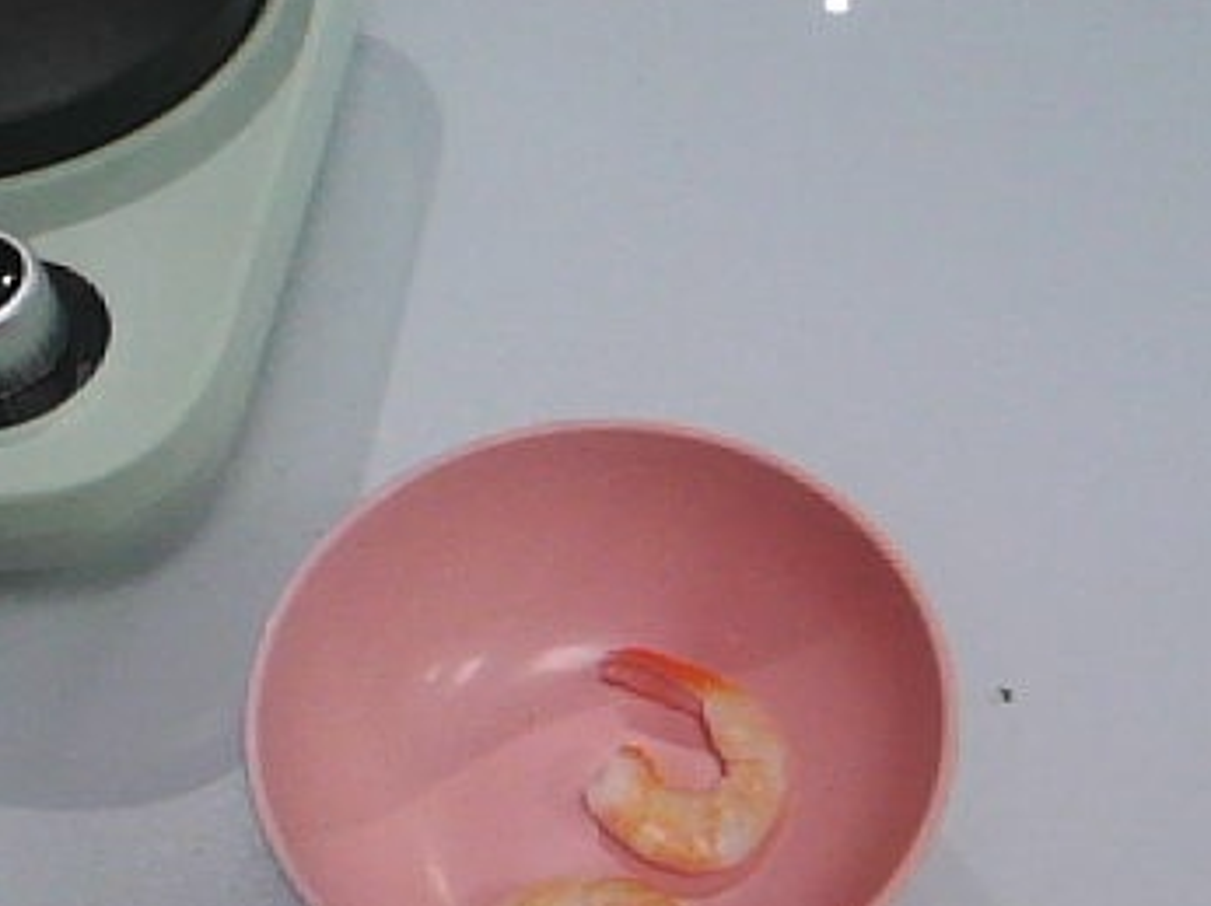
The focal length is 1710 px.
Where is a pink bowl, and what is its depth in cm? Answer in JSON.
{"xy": [435, 711], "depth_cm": 36.6}
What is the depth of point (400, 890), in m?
0.338
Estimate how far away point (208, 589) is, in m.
0.415
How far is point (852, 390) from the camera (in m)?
0.441
